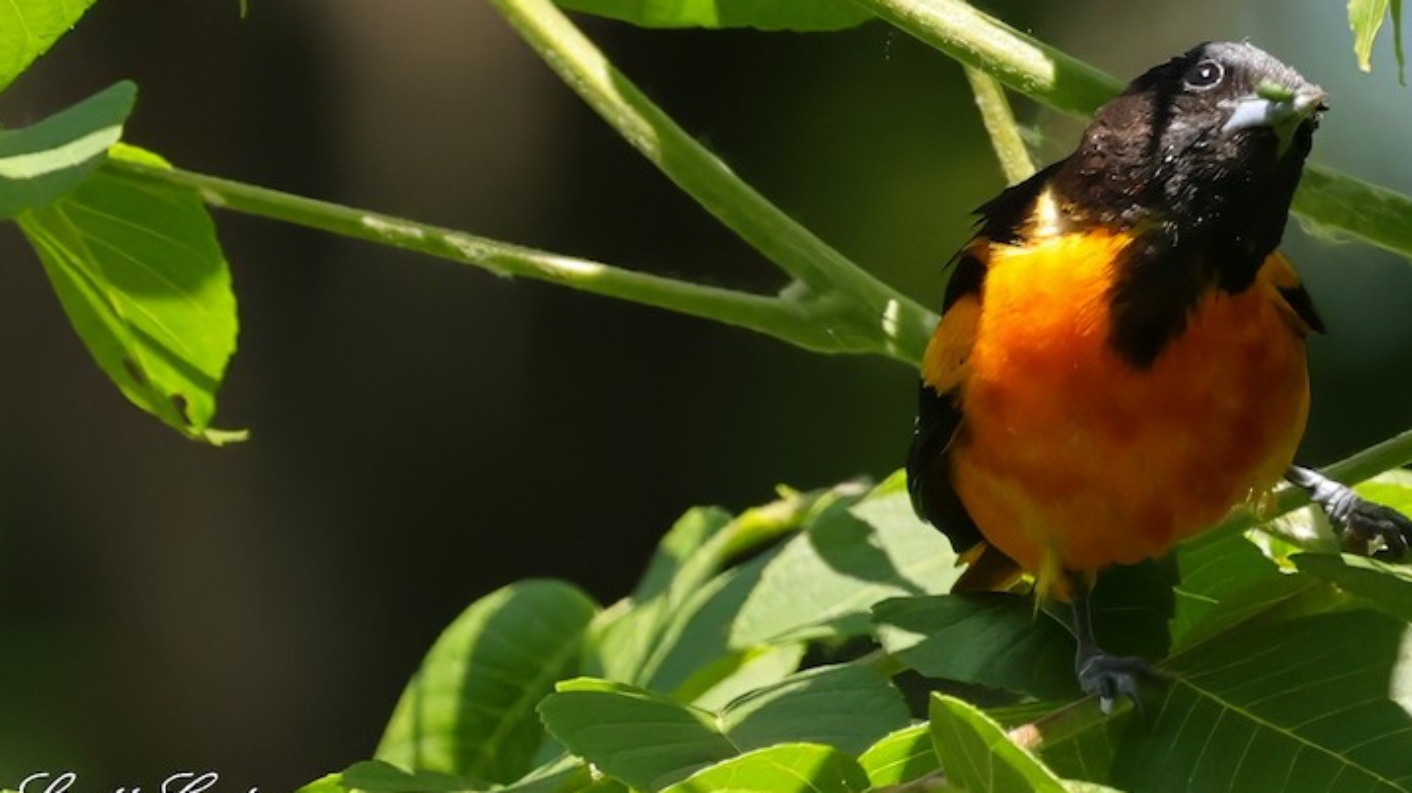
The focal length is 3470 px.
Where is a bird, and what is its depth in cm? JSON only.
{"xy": [1130, 346], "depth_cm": 68.9}
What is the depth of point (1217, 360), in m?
0.686
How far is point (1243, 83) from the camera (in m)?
0.713
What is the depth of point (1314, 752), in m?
0.507
